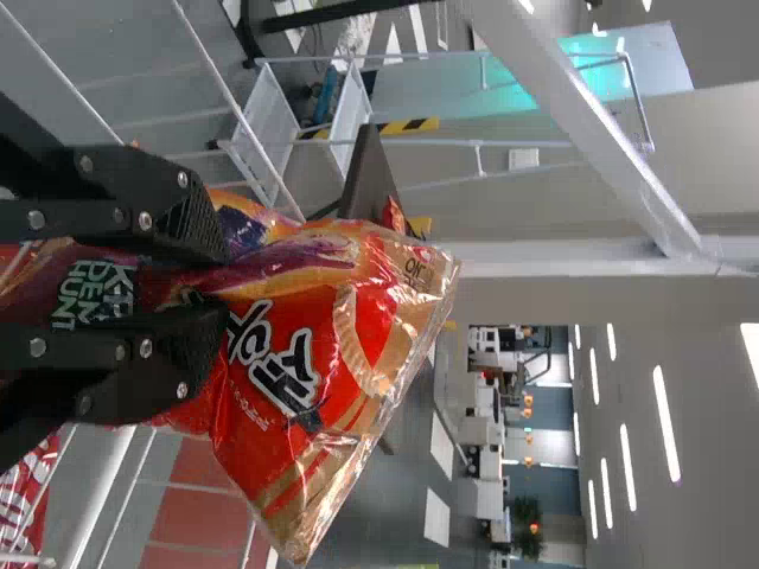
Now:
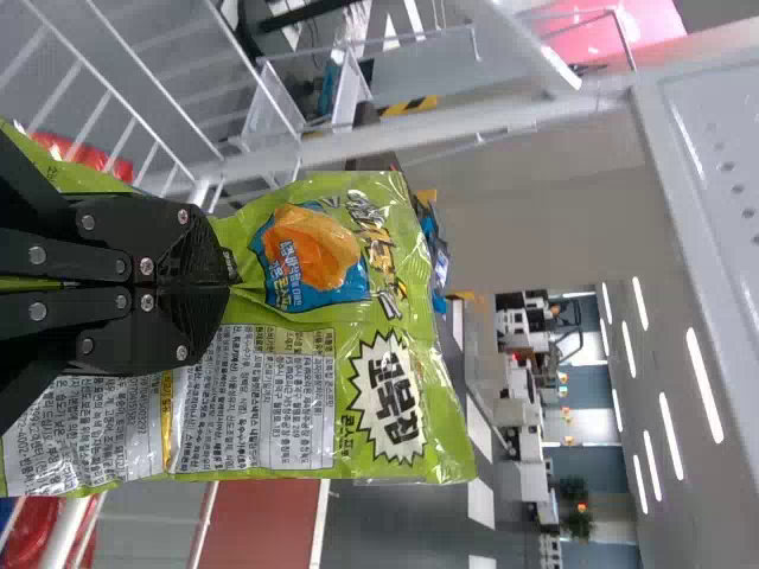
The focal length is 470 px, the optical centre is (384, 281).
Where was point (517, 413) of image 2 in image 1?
[481, 432]
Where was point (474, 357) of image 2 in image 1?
[445, 374]
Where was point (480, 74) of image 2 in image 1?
[485, 102]
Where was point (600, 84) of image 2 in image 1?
[723, 247]
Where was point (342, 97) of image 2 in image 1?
[342, 113]
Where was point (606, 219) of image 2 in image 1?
hidden
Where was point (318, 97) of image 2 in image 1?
[315, 104]
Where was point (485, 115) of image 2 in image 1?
[577, 263]
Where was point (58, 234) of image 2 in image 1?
on the gripper
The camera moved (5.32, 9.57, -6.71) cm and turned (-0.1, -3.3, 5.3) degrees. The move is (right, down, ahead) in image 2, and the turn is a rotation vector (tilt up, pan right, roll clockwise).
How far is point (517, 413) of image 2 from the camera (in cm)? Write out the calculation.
Same point in image 1: (481, 432)
Lens distortion: small
Without the rotation = (481, 432) rotated by (0.1, 3.3, -5.3) degrees = (523, 422)
Shift in y = 422 - 413 = 9 px, too small to triangulate
Estimated depth ≈ 604.6 cm
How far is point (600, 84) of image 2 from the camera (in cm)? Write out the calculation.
Same point in image 1: (723, 247)
Lens distortion: small
Without the rotation = (723, 247) rotated by (0.1, 3.3, -5.3) degrees = (761, 211)
Shift in x = 761 - 600 = 161 px
Pixels from centre = 761 - 384 = 377 px
Depth = (focal length * move right - pixels from centre * move ahead) / shift = (470 * 5.32 - 377 * (-6.71)) / 161 = (2500.4 - (-2529.67)) / 161 = 5030.07 / 161 = 31.2 cm
